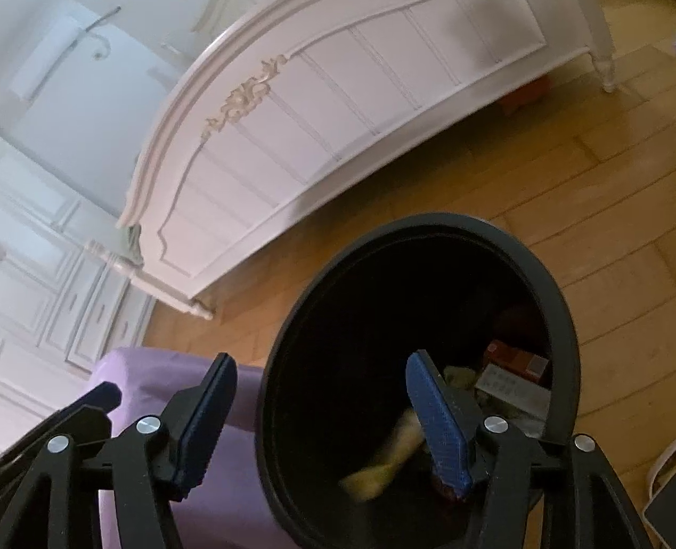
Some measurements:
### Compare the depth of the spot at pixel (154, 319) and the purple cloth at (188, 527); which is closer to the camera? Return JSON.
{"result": "purple cloth at (188, 527)"}

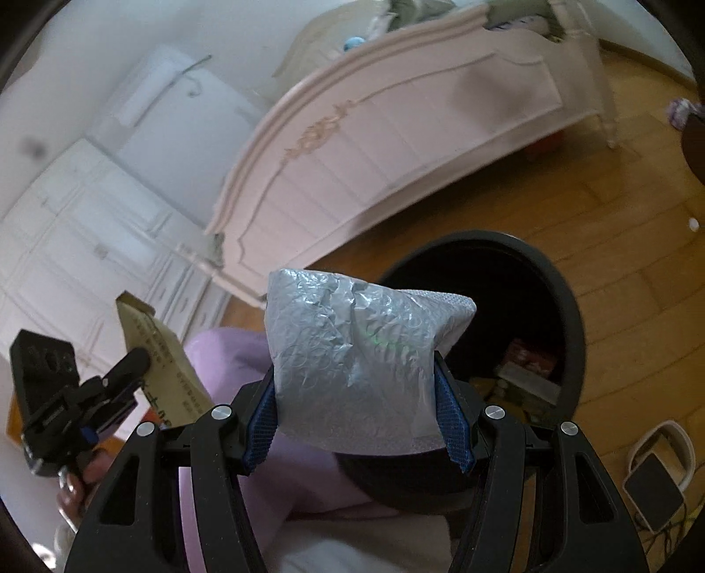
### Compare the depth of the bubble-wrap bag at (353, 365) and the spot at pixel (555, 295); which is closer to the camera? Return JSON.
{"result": "bubble-wrap bag at (353, 365)"}

